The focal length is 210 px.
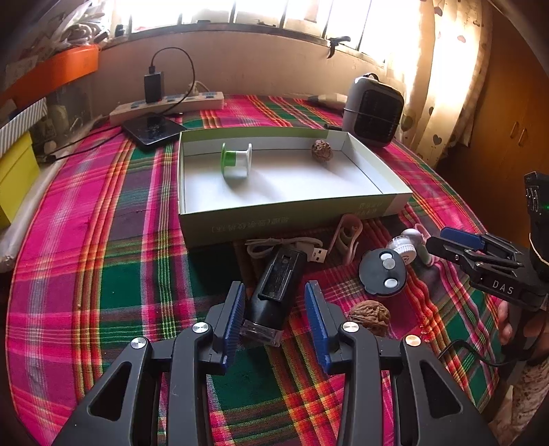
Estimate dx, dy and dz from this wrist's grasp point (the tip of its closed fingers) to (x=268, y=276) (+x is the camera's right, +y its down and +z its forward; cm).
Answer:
(-0.3, -0.8, 0.1)

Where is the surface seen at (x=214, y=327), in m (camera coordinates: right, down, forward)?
(-0.025, 0.039, 0.079)

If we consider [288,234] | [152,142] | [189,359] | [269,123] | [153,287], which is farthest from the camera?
[269,123]

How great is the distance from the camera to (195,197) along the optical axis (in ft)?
0.622

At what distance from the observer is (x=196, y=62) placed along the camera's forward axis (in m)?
0.392

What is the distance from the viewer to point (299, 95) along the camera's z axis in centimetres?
56.0

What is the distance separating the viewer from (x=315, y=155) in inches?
10.50

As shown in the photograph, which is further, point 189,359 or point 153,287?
point 153,287

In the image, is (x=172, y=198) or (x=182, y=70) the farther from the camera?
(x=182, y=70)

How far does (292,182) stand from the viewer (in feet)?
0.756

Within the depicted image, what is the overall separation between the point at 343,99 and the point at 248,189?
0.462 metres

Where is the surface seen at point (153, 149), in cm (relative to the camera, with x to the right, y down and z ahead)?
(-16.8, -11.7, 24.3)

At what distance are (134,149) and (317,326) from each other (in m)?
0.313

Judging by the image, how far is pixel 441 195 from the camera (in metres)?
0.306

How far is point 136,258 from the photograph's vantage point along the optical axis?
0.459 ft

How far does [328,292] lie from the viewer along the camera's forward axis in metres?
0.150

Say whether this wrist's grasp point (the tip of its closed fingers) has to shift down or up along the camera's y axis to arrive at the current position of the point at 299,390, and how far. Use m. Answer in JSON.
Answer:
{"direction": "down", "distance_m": 0.060}

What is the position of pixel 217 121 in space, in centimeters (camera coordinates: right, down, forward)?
(-9.8, -19.4, 32.1)

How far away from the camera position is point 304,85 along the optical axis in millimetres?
537

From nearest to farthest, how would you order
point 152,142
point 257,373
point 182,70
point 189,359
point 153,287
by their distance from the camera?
point 189,359 < point 257,373 < point 153,287 < point 152,142 < point 182,70

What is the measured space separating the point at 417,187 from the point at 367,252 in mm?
227

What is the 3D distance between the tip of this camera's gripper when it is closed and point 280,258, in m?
0.022

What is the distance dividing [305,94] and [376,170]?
0.471 m

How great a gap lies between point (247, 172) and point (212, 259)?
10.7cm

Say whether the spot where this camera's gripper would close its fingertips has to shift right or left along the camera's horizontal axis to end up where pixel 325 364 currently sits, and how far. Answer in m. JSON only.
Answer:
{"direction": "right", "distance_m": 0.019}

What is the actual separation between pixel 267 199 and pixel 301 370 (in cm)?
15.2

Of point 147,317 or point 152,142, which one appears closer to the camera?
point 147,317
